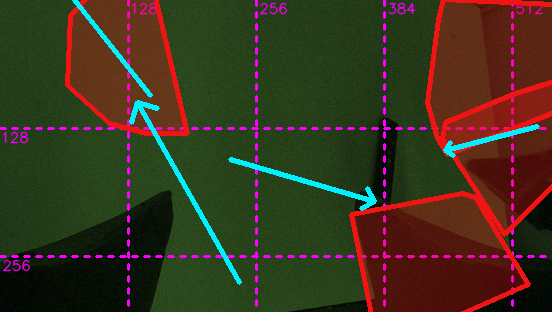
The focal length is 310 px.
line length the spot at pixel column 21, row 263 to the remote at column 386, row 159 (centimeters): 55.0
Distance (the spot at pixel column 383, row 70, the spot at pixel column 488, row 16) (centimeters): 54.3
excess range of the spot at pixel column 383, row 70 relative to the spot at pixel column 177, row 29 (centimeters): 20.0
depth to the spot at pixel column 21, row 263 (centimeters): 6.5
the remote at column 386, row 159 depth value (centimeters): 55.2
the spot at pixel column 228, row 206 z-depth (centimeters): 39.9
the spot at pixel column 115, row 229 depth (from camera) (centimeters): 9.7
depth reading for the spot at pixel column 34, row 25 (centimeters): 32.3
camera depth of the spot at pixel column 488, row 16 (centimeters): 89.2
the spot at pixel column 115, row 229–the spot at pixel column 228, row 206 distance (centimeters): 30.5
